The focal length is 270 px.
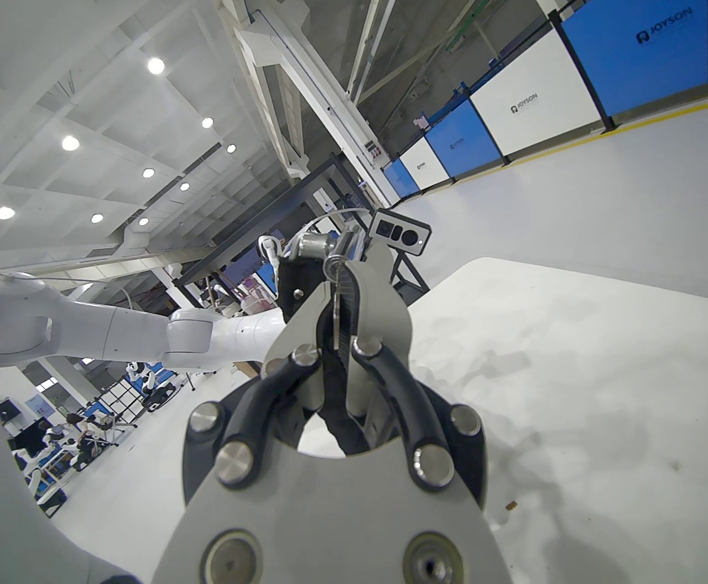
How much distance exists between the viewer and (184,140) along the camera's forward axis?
4.79 meters

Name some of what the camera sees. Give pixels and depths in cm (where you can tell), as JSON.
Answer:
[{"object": "flat metal key", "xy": [336, 319], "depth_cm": 11.7}, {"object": "shiny cylindrical lock", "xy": [311, 247]}]

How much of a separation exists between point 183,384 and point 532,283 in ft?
20.01

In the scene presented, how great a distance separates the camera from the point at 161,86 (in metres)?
3.59

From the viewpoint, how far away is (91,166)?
3779 millimetres

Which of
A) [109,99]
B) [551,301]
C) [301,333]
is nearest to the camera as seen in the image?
[301,333]

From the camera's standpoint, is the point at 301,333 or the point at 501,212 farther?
the point at 501,212

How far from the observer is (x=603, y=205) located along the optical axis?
162.1 cm

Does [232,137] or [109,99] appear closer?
[109,99]

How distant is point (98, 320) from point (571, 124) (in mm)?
4209

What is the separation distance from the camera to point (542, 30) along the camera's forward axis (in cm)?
252.1

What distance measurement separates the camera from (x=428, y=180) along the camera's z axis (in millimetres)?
5249

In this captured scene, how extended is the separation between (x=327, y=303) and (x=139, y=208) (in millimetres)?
6897

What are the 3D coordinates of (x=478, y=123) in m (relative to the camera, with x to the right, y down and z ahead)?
(1.992, -2.312, 3.687)

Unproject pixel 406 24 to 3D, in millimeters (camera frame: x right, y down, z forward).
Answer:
(1269, -5045, 4815)

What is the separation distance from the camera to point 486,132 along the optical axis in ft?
12.05

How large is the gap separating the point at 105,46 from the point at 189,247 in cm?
478.3

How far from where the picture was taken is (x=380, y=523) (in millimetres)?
49
